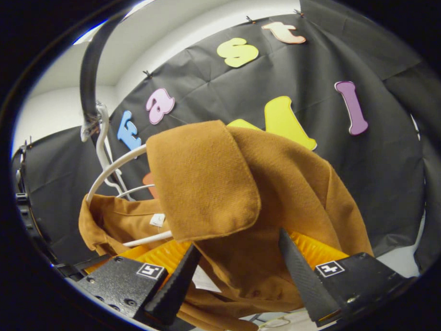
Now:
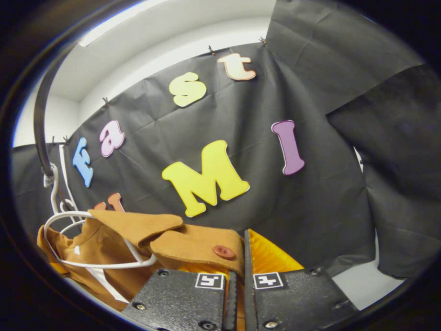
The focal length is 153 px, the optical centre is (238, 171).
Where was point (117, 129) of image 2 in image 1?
[165, 95]
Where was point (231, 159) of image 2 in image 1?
[297, 115]
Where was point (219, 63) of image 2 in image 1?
[264, 29]
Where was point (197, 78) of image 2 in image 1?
[246, 42]
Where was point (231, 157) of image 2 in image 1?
[296, 113]
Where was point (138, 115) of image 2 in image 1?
[187, 79]
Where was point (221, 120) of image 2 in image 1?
[280, 78]
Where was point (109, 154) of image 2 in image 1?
[159, 120]
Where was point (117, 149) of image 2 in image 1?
[167, 114]
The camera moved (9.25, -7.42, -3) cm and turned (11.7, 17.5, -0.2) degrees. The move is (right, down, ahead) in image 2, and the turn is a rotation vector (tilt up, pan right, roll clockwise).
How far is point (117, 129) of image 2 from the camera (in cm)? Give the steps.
Match in image 1: (165, 95)
Lens distortion: too large to triangulate
Depth ≈ 64.3 cm
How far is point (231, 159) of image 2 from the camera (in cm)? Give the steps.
Match in image 1: (297, 115)
Lens distortion: too large to triangulate
Depth ≈ 73.9 cm
